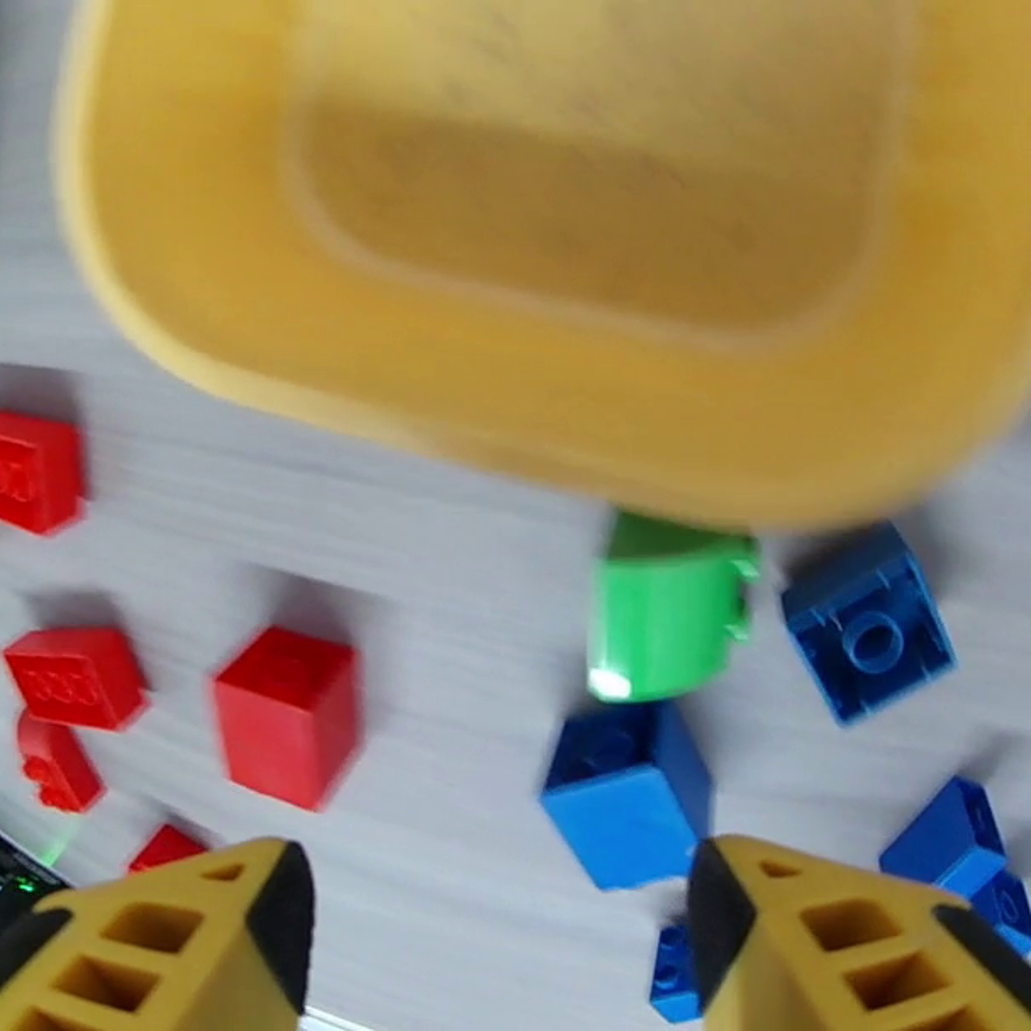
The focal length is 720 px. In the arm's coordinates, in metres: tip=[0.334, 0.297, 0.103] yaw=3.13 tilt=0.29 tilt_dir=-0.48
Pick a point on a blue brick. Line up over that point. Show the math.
Blue brick: pixel (628, 782)
Going straight down, the gripper lands at: (598, 668)
Gap right in the picture ≈ 0.008 m
Gap up in the picture ≈ -0.030 m
Picture right, in the arm's axes = (cos(yaw), sin(yaw)) = (cos(3.13), sin(3.13)) = (-1.000, 0.012)
Picture up, in the arm's axes = (-sin(yaw), cos(yaw)) = (-0.012, -1.000)
Move = gap right × picture right + gap up × picture up = 0.008 × (-1.000, 0.012) + (-0.030) × (-0.012, -1.000) = (-0.008, 0.030) m
Goal = tip + move = (0.334, 0.297) + (-0.008, 0.030) = (0.326, 0.327) m
Distance to move = √((-0.008)² + 0.030²) = 0.031 m
Lined up before the move (within 0.02 m)? 0.031 ≥ 0.02, so no
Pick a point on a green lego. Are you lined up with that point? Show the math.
Green lego: pixel (670, 614)
Going straight down, the gripper lands at: (598, 668)
Gap right in the picture ≈ 0.014 m
Gap up in the picture ≈ 0.013 m
Picture right, in the arm's axes = (cos(yaw), sin(yaw)) = (cos(3.13), sin(3.13)) = (-1.000, 0.012)
Picture up, in the arm's axes = (-sin(yaw), cos(yaw)) = (-0.012, -1.000)
Move = gap right × picture right + gap up × picture up = 0.014 × (-1.000, 0.012) + 0.013 × (-0.012, -1.000) = (-0.014, -0.013) m
Goal = tip + move = (0.334, 0.297) + (-0.014, -0.013) = (0.320, 0.284) m
Distance to move = √((-0.014)² + (-0.013)²) = 0.019 m
Lined up (within 0.02 m)? 0.019 < 0.02, so yes
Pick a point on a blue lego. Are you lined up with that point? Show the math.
Blue lego: pixel (863, 621)
Going straight down, the gripper lands at: (598, 668)
Gap right in the picture ≈ 0.056 m
Gap up in the picture ≈ 0.011 m
Picture right, in the arm's axes = (cos(yaw), sin(yaw)) = (cos(3.13), sin(3.13)) = (-1.000, 0.012)
Picture up, in the arm's axes = (-sin(yaw), cos(yaw)) = (-0.012, -1.000)
Move = gap right × picture right + gap up × picture up = 0.056 × (-1.000, 0.012) + 0.011 × (-0.012, -1.000) = (-0.056, -0.010) m
Goal = tip + move = (0.334, 0.297) + (-0.056, -0.010) = (0.278, 0.287) m
Distance to move = √((-0.056)² + (-0.010)²) = 0.057 m
Lined up (within 0.02 m)? 0.057 ≥ 0.02, so no
